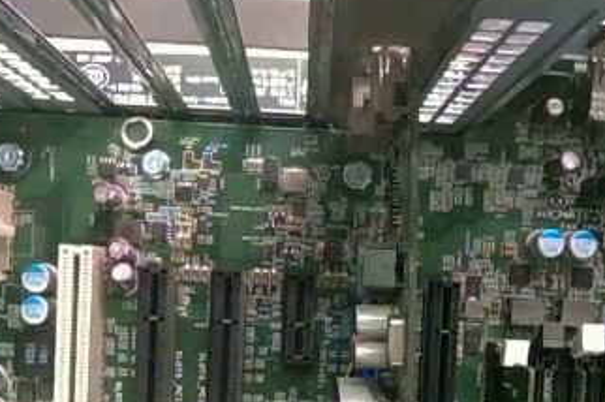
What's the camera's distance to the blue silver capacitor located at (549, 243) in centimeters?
roughly 21.1 cm
